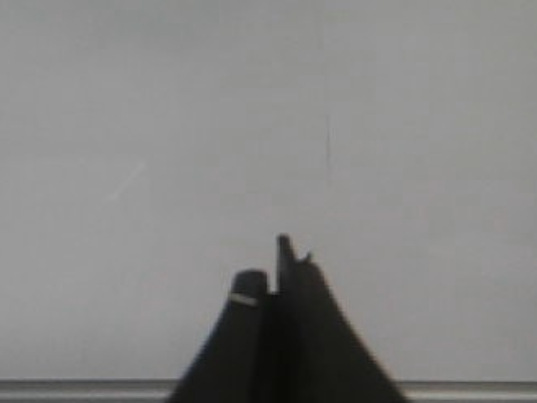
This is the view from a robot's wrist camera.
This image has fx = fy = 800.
Compute the distance from the fingertips to the whiteboard located at x=113, y=12. (in cm) Round it. Just the number.
=> 25
